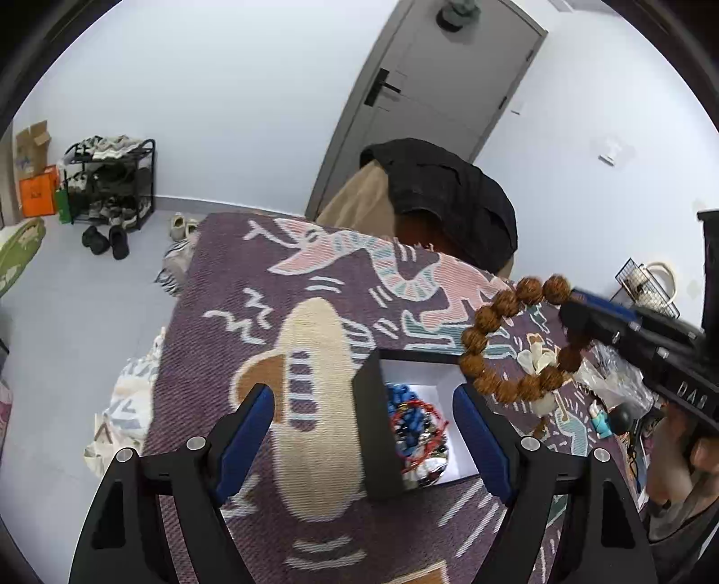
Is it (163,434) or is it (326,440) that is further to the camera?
(326,440)

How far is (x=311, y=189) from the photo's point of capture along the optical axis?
1535mm

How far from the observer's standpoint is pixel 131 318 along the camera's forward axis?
0.880 meters

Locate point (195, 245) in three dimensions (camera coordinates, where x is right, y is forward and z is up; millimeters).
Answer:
(-197, 278, 79)

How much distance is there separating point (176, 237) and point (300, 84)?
104.6cm

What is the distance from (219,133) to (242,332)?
1473mm

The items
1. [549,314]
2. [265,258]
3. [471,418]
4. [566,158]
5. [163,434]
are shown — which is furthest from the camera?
[566,158]

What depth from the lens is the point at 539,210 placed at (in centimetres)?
106.9

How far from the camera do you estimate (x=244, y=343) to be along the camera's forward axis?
0.235 metres

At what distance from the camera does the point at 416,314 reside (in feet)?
1.195

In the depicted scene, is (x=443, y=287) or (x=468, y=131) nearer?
(x=443, y=287)

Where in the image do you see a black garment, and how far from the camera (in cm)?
[445,198], 58.7 cm

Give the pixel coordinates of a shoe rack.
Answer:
(108,180)

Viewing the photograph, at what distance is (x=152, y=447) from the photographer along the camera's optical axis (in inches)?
5.24

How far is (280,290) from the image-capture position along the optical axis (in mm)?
298

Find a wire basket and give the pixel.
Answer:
[647,283]

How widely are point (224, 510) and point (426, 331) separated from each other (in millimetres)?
298

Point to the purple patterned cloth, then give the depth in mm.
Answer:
[279, 279], 310 mm

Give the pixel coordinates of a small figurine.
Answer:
[600, 416]

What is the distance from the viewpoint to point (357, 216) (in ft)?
1.907

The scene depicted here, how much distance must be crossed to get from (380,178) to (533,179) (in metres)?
1.054

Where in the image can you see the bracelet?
[483,333]

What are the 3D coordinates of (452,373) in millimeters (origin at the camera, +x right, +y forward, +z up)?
(92, 266, -62)
